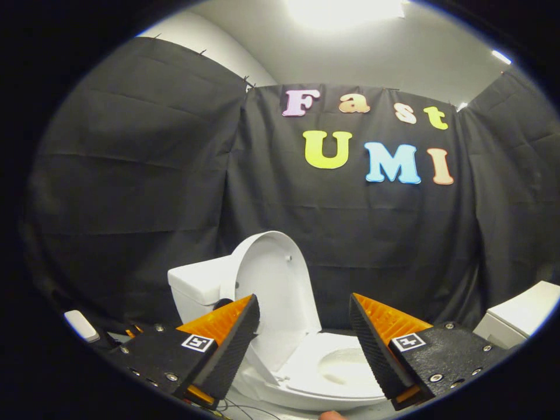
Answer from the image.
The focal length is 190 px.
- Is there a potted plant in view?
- No, there is no potted plant in view.
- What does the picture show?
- A gripper with two orange and black jaws faces a white toilet in front of black curtains decorated with colourful letters.
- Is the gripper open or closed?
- It is open.
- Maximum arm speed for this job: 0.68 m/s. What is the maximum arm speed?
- The maximum arm speed is 0.68 m/s.
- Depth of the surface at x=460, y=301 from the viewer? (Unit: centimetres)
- ~64.6 cm
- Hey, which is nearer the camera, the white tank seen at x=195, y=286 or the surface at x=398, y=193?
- the white tank seen at x=195, y=286
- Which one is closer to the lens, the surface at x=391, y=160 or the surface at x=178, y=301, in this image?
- the surface at x=178, y=301
